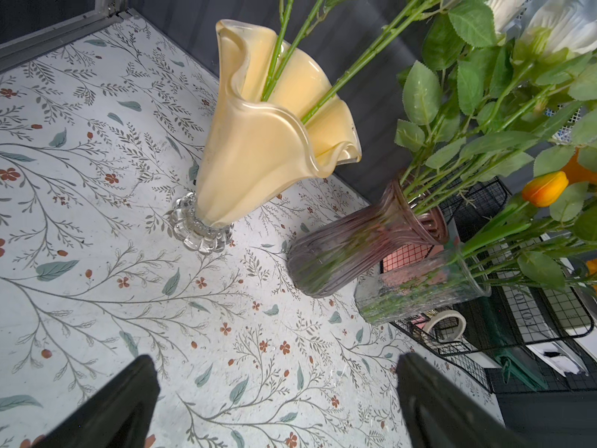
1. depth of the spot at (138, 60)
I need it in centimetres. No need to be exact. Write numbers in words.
forty-one centimetres
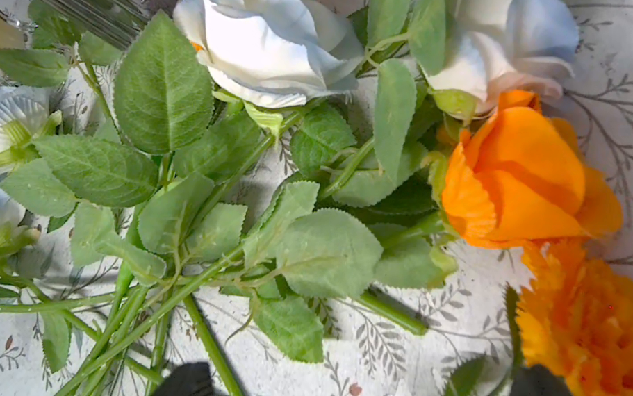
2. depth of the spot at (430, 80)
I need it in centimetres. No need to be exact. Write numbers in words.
seventeen centimetres
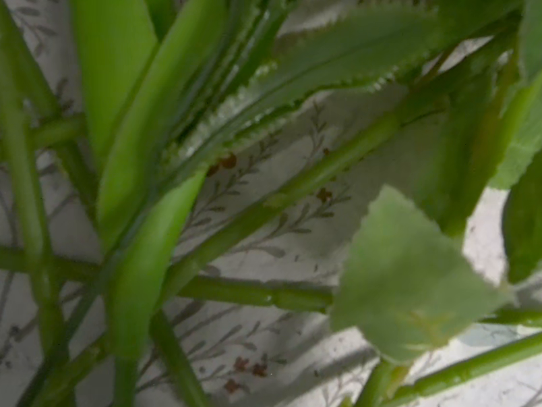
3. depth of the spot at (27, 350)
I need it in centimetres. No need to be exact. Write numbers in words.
twelve centimetres
